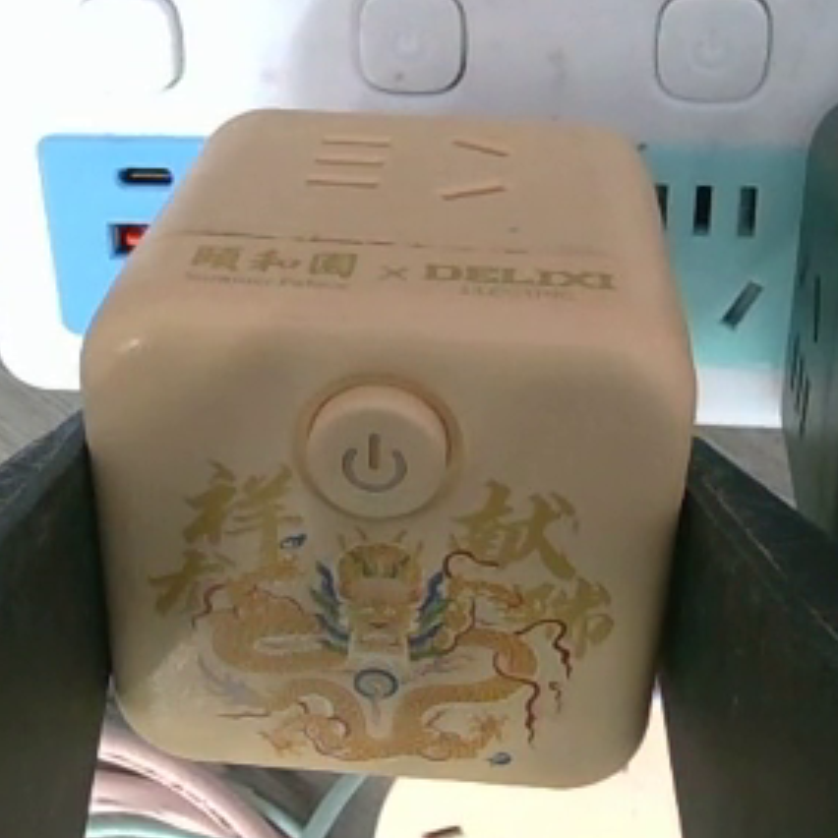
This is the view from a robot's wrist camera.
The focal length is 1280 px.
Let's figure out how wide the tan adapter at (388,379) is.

5.6cm.

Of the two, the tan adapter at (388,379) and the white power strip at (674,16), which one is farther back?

The white power strip.

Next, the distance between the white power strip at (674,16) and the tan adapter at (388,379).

8.4cm.

